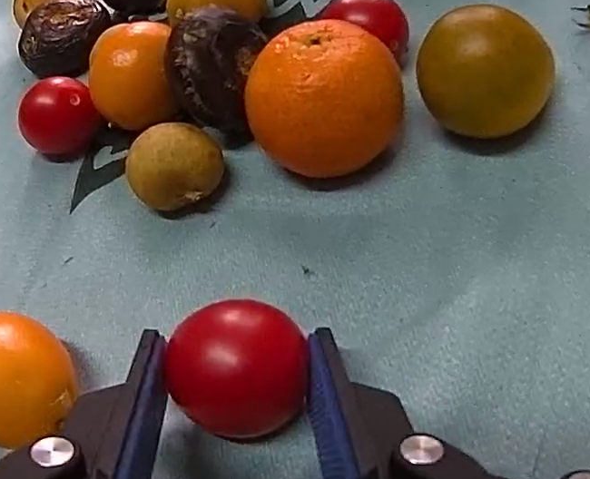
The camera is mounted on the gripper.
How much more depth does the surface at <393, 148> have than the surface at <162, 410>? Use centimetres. Around 5.1 cm, I think.
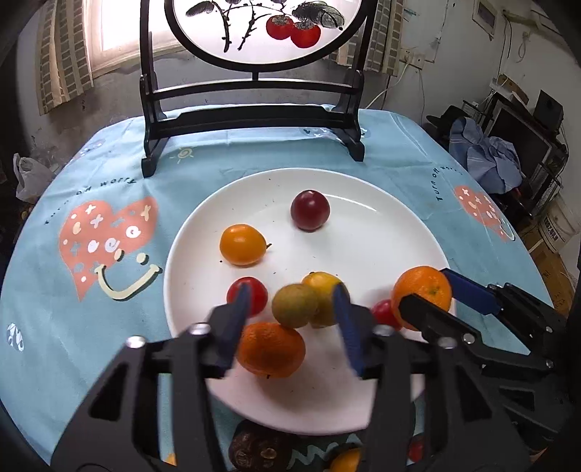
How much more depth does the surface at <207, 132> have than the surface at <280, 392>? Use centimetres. Around 24.0 cm, I think.
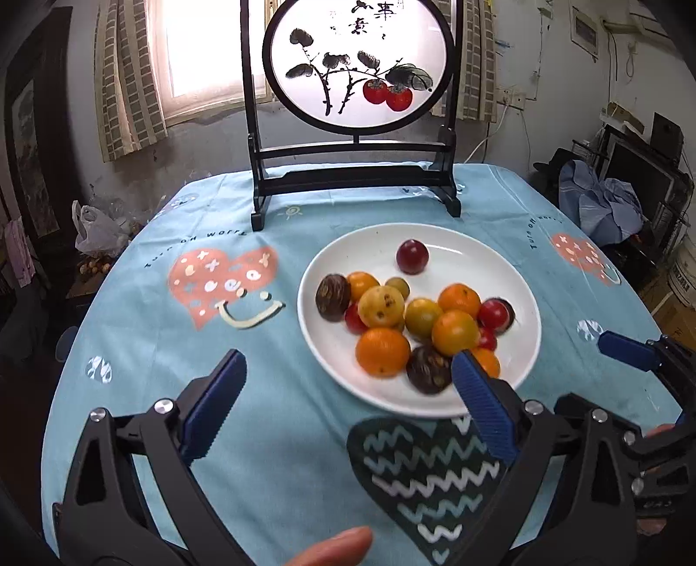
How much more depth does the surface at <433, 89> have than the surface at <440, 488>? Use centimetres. Around 18.4 cm, I think.
